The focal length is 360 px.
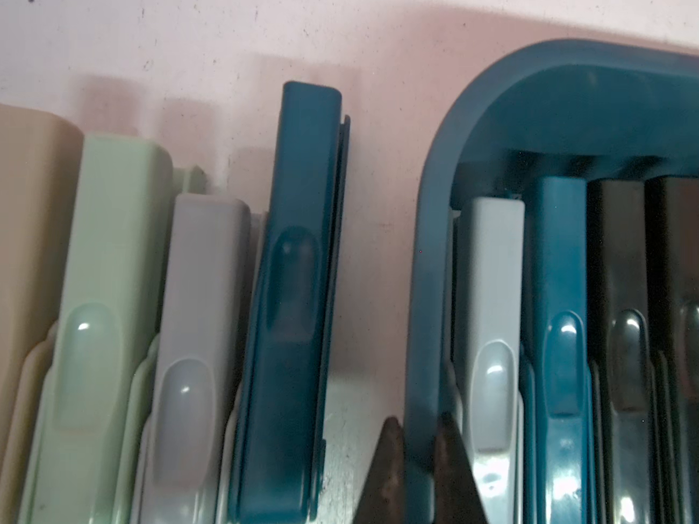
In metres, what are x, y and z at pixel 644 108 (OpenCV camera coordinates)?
(0.104, -0.050, 0.109)

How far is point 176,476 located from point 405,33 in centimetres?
17.9

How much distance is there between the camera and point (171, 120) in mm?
153

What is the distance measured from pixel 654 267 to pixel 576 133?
6.3cm

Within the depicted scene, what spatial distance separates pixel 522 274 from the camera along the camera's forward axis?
0.137 m

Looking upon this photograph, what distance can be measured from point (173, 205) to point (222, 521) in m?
0.095

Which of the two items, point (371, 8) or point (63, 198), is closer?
point (63, 198)

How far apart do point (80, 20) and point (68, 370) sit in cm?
12.5

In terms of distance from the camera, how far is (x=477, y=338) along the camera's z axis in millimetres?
128

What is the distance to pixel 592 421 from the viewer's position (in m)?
0.131

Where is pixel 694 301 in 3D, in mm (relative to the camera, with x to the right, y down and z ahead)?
(141, 16, 128)

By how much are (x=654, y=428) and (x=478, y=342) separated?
0.082 meters

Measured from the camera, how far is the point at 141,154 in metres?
0.118

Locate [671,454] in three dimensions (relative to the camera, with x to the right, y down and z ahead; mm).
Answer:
(126, 71, 128)

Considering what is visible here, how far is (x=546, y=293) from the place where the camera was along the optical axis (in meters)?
0.130

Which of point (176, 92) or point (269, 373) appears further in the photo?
point (176, 92)

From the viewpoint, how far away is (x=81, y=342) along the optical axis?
0.117 metres

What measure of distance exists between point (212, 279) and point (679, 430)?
18.0cm

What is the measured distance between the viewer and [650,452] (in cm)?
12.9

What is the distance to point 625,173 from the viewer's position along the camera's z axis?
0.146 metres

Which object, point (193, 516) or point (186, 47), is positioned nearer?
point (193, 516)
